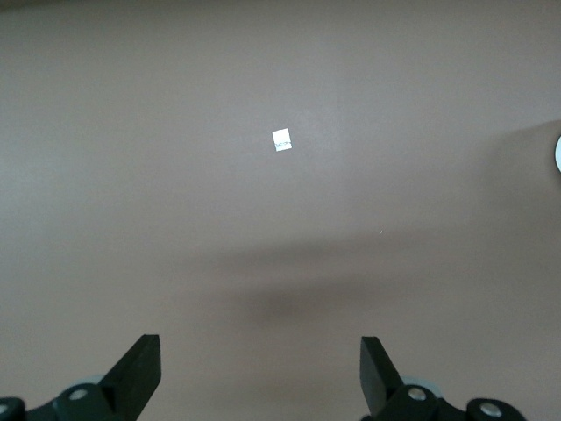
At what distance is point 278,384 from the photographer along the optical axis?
0.559 m

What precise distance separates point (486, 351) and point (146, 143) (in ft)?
2.057

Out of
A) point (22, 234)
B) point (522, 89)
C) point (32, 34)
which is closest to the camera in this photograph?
point (522, 89)

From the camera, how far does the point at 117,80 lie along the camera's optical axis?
20.50 inches

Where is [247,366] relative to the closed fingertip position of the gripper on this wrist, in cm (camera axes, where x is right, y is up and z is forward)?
(-4.9, -18.9, 39.5)

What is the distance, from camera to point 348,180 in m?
0.517

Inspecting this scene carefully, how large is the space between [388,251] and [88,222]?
48.3 cm

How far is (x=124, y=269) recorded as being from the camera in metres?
0.554

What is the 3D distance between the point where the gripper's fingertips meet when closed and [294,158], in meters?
0.384

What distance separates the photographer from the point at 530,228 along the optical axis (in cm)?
50.8

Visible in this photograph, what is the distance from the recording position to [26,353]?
0.581 meters

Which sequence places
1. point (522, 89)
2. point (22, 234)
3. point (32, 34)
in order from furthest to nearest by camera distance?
point (22, 234)
point (32, 34)
point (522, 89)

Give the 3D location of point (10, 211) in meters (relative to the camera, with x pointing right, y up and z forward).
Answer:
(-0.450, 0.004, 0.555)

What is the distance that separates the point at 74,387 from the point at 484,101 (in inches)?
22.53

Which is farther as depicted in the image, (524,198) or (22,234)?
(22,234)

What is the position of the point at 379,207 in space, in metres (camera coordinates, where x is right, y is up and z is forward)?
(0.146, 0.010, 0.518)

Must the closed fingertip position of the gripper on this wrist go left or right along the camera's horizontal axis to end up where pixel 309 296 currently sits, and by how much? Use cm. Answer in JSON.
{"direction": "right", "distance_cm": 5.3}

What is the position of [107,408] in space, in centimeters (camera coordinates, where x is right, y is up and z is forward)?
(-5.0, -5.6, 9.7)

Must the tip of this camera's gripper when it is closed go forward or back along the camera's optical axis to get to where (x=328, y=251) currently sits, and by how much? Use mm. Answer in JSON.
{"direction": "forward", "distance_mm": 366}

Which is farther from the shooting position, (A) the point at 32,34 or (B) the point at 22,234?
(B) the point at 22,234

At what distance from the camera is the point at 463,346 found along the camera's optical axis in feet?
1.749

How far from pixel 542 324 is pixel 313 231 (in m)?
0.383

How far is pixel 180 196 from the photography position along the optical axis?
53.5cm

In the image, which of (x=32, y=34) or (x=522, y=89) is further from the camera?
(x=32, y=34)

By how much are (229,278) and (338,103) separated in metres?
0.320

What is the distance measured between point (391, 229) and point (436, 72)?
0.239 metres

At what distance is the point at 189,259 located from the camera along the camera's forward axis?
0.545m
